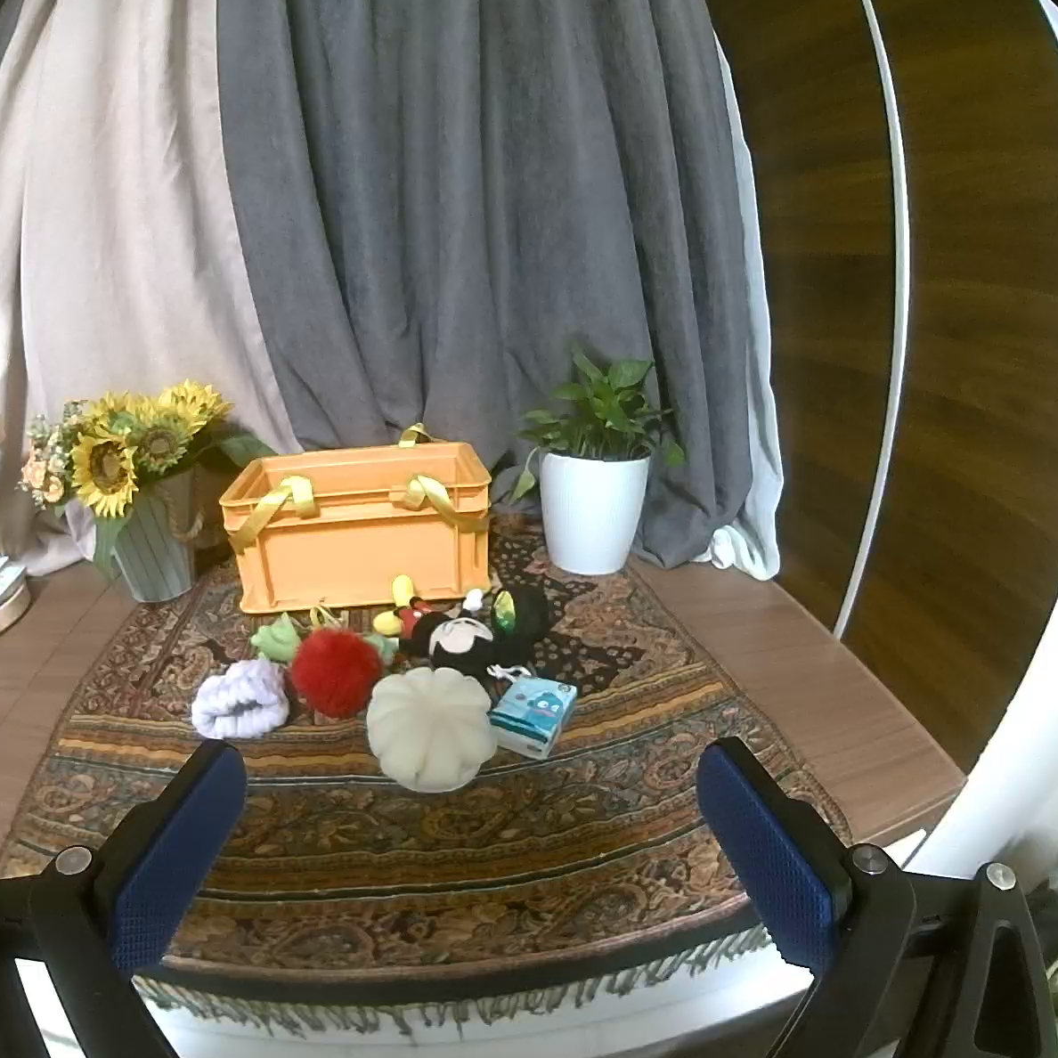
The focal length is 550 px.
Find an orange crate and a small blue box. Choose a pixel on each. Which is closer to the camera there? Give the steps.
Orange crate: pixel (365, 541), depth ~ 59.8 cm
Small blue box: pixel (535, 714), depth ~ 43.2 cm
Comparison: 43.2 < 59.8
Closer to the camera: small blue box
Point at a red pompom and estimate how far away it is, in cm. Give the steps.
Pixel: (337, 675)
Edges: (313, 711), (355, 632)
Size in pixels = sqrt((355 - 313)**2 + (711 - 632)**2) = 89 px
Real size ~ 7.9 cm
Distance = focal length * real size / size in pixels = 550 * 7.9 / 89 = 48.8 cm
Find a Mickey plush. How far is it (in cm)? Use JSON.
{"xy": [471, 632], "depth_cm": 49.7}
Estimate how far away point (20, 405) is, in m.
0.666
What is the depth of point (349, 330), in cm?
66.3
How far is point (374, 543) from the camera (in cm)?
60.0
